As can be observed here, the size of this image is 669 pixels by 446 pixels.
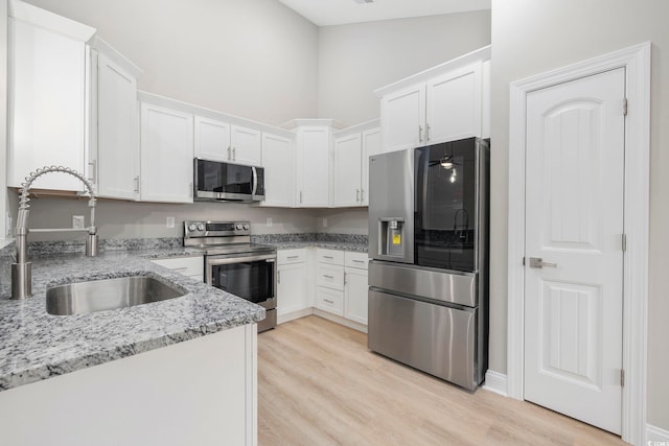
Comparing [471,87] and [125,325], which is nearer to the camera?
[125,325]

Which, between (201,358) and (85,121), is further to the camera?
(85,121)

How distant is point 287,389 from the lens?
2209 millimetres

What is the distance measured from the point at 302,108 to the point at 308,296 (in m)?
2.73

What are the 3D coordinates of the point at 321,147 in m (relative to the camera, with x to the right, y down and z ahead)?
(-0.17, -0.98, 3.98)

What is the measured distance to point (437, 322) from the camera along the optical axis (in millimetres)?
2330

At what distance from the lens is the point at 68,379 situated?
2.16 feet

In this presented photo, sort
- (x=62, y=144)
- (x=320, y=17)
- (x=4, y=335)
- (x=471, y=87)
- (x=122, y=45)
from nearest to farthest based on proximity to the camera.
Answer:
(x=4, y=335), (x=62, y=144), (x=471, y=87), (x=122, y=45), (x=320, y=17)

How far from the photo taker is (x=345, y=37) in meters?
4.38

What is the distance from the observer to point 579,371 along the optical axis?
187 cm

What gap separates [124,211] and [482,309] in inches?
129

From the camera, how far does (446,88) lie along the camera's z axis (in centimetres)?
259

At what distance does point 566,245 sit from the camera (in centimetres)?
193

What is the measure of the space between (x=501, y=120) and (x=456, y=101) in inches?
18.8

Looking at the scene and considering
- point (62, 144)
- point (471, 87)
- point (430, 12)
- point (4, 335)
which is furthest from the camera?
point (430, 12)

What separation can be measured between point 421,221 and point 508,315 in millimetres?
886

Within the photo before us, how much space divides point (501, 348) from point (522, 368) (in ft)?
0.53

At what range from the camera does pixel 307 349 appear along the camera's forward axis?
287 centimetres

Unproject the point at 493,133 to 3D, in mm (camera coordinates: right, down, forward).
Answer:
(1158, -653, 2221)

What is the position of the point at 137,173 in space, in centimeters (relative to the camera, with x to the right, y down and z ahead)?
(-175, -44, 272)

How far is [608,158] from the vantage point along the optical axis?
176 centimetres

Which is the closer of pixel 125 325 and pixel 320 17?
pixel 125 325

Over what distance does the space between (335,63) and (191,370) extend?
181 inches
